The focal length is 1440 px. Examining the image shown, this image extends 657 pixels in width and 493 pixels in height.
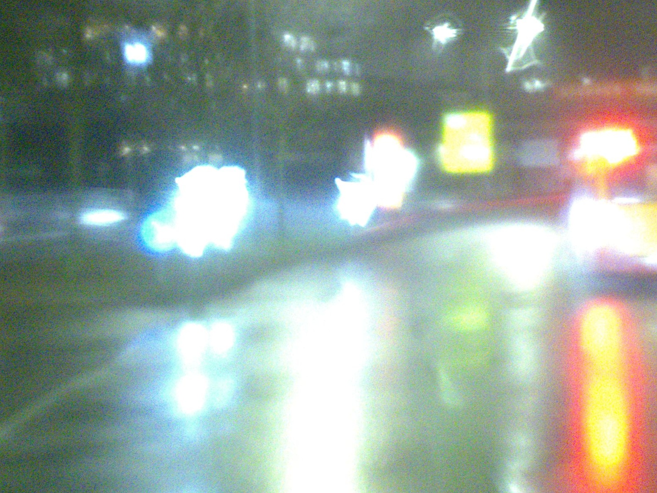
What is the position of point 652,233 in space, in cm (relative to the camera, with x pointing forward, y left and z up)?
(2805, -632, 25)

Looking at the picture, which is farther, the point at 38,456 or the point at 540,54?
the point at 540,54

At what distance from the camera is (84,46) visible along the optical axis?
2567 centimetres

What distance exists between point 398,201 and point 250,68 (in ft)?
104

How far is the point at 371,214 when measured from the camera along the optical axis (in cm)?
7680

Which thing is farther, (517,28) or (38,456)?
(517,28)

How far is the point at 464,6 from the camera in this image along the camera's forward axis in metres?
75.9

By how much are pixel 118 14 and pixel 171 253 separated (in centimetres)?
420

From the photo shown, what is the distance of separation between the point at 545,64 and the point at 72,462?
6940 centimetres

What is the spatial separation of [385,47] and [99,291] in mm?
54960

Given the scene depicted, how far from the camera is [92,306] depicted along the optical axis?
2477cm

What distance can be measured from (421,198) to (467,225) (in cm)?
282

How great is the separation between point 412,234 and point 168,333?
52.6 m

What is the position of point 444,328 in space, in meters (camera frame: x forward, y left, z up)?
(77.08, -6.17, -4.38)

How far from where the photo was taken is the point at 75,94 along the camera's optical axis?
25181mm

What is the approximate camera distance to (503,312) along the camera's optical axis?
76362 mm

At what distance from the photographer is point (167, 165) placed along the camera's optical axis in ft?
81.7

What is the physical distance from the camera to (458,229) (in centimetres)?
7681

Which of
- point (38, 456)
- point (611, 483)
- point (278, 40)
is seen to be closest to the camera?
point (611, 483)

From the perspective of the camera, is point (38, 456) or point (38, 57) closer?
point (38, 456)

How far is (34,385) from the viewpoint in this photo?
477 inches

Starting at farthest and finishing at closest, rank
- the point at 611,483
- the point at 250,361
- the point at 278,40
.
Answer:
the point at 278,40, the point at 250,361, the point at 611,483

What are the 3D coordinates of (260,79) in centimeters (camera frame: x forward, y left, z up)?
(3803, 180, 436)
